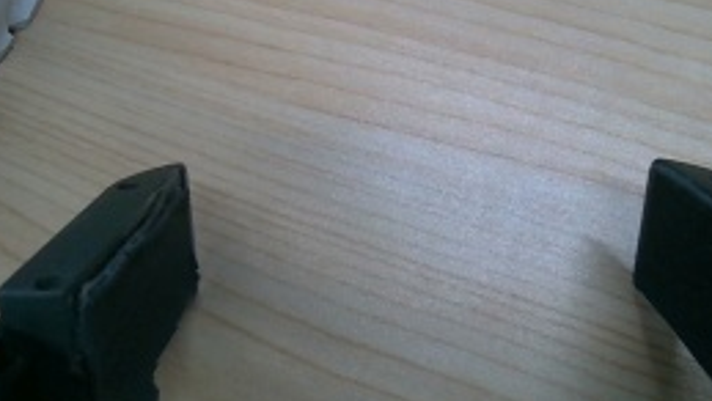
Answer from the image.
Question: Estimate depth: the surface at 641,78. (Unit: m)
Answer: Around 0.123 meters

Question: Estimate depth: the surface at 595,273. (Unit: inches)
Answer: Around 4.2 inches

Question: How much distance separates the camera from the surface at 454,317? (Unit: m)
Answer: Around 0.104 meters

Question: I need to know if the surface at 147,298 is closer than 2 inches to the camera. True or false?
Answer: False

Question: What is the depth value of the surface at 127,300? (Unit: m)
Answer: Around 0.070 meters

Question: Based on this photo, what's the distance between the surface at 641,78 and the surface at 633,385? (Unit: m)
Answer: Around 0.063 meters

